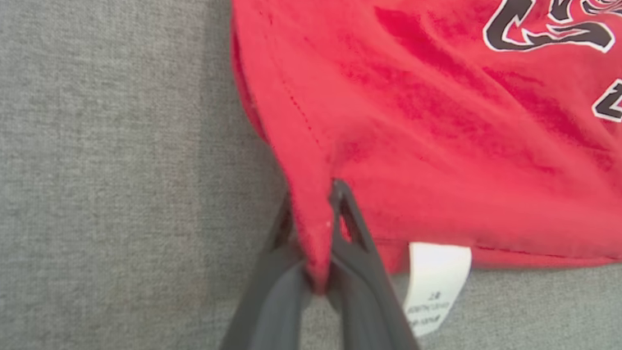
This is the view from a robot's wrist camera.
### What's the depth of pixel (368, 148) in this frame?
It's roughly 143 mm from the lens.

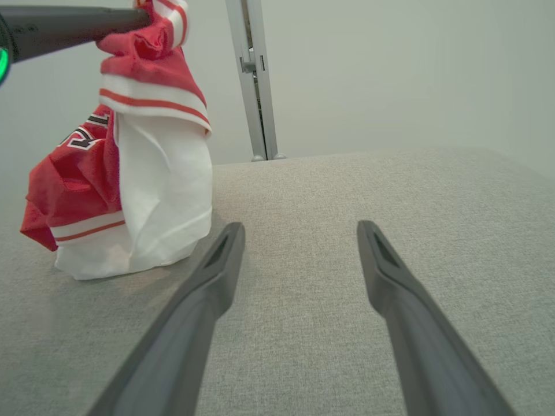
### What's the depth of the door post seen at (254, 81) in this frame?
It's roughly 751 mm from the lens.

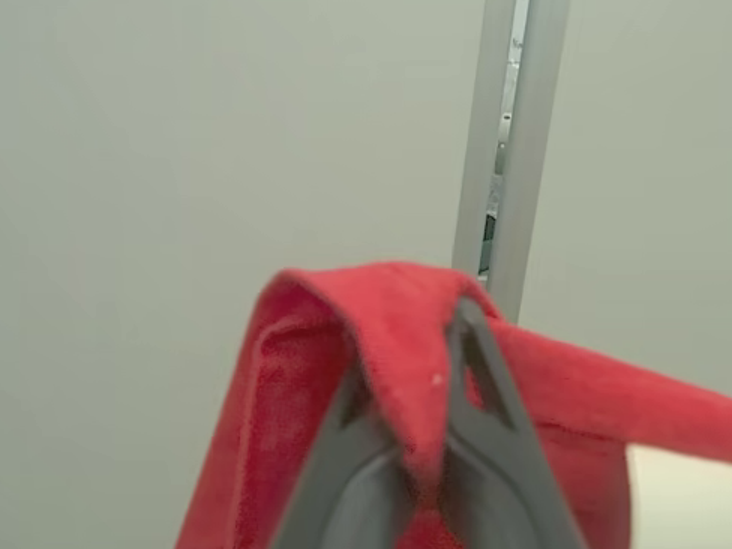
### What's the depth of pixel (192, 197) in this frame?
It's roughly 645 mm from the lens.

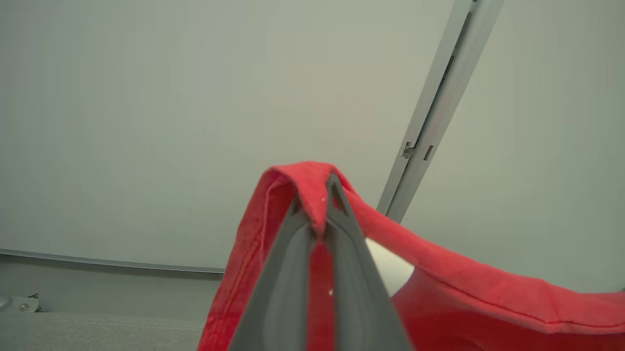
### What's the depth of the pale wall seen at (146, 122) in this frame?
It's roughly 427 mm from the lens.

